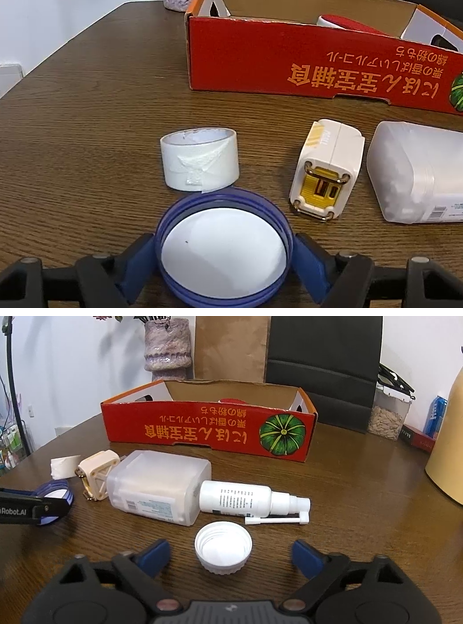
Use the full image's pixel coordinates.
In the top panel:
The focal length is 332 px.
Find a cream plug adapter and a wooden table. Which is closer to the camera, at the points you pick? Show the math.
Cream plug adapter: at (327, 168), depth ~ 16.3 cm
Wooden table: at (59, 138), depth ~ 23.6 cm
Comparison: 16.3 < 23.6
Answer: cream plug adapter
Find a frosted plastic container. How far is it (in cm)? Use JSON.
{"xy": [432, 172], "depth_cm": 16.0}
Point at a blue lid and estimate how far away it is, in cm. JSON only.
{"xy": [222, 253], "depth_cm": 14.9}
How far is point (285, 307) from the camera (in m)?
0.140
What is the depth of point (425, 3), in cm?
41.7
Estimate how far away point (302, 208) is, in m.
0.183
